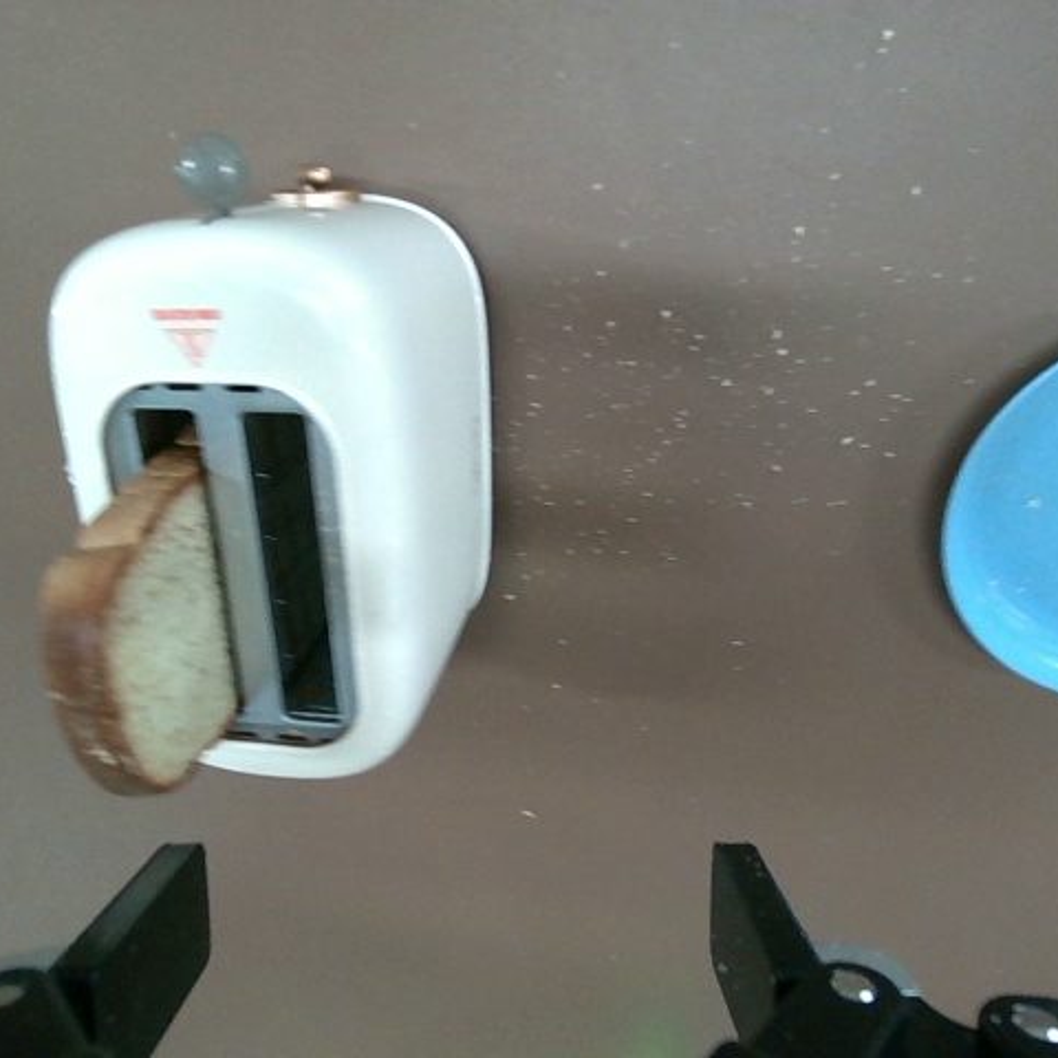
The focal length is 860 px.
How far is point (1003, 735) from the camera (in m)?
0.48
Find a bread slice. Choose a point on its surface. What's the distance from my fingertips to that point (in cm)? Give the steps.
Where the fingertips would meet: pixel (463, 861), depth ≈ 16.4 cm
Bread slice: pixel (139, 671), depth ≈ 28.1 cm
Forward = object depth - fingertip depth = 28.1 - 16.4 = 11.7 cm
Right of the fingertips ≈ -11.4 cm
Down from the fingertips ≈ -1.8 cm
Total distance = √(forward² + right² + down²) = √(11.7² + (-11.4)² + (-1.8)²) = 16.4 cm
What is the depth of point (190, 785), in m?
0.59
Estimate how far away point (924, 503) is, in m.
0.43
